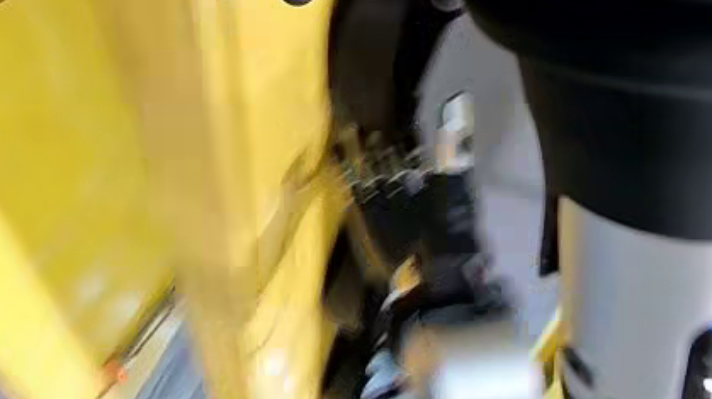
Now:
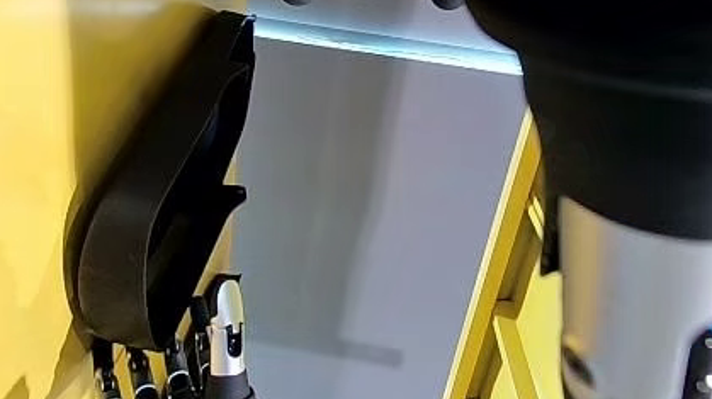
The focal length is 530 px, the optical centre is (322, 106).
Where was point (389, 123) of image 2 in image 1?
out of view
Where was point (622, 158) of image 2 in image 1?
on the gripper
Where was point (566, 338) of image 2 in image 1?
on the gripper
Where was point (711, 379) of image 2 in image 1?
on the gripper
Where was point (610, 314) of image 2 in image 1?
on the gripper
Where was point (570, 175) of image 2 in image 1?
on the gripper
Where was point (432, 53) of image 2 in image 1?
out of view
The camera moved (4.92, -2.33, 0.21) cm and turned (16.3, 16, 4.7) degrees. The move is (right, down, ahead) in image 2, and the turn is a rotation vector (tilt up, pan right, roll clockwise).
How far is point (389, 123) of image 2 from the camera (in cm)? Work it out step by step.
Same point in image 1: out of view, so can't triangulate
Estimated depth ≈ 80.1 cm
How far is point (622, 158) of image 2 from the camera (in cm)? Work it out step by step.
Same point in image 1: it moves with the camera, so can't triangulate
Estimated depth ≈ 5.5 cm
